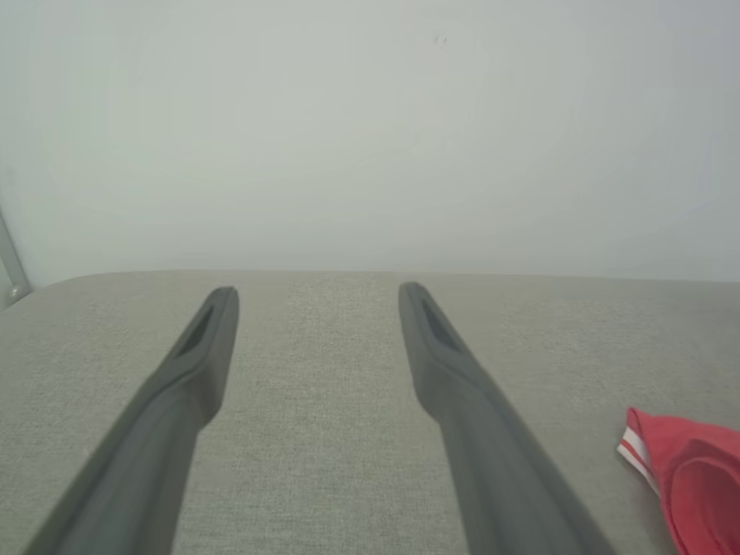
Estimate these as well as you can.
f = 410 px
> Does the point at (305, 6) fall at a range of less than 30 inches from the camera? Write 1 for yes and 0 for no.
1
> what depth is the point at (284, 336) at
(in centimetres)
It's 35.3 centimetres away.
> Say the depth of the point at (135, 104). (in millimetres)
Approximately 533 millimetres.
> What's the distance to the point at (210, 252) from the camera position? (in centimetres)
64.7 centimetres, roughly.
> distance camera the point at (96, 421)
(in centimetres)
Somewhere near 26.1 centimetres.
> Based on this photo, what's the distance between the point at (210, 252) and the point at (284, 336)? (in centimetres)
Best guess: 35.9 centimetres.
